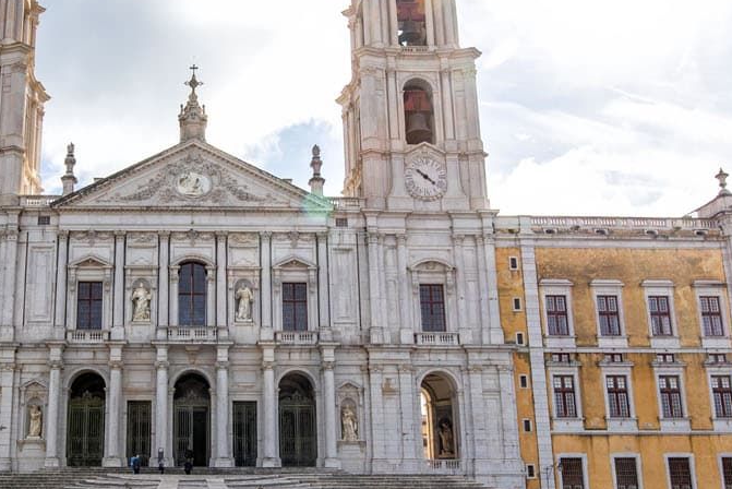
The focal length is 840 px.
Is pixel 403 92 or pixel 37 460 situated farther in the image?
pixel 403 92

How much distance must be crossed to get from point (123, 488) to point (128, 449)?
37.0 ft

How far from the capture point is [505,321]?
3826 centimetres

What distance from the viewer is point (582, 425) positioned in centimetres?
3726

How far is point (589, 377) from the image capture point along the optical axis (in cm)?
3806

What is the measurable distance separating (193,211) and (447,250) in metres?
11.4

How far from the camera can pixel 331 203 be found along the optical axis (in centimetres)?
3799

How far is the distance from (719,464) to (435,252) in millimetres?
14354

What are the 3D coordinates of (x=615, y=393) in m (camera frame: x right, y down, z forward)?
(10.28, 6.37, 38.10)

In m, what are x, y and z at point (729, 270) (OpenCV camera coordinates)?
(15.42, 1.22, 40.51)

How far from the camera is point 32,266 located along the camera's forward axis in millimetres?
34741

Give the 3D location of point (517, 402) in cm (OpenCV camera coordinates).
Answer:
(616, 667, 3701)

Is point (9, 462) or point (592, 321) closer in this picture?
point (9, 462)

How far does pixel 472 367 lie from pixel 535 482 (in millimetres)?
5255

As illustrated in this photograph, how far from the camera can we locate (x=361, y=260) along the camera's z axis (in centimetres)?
3771

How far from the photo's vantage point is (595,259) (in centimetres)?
3999

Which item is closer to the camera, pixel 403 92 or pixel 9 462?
pixel 9 462

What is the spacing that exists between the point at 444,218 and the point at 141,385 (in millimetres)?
15423

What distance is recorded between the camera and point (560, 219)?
133ft

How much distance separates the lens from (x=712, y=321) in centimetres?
3988

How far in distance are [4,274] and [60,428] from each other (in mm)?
7203
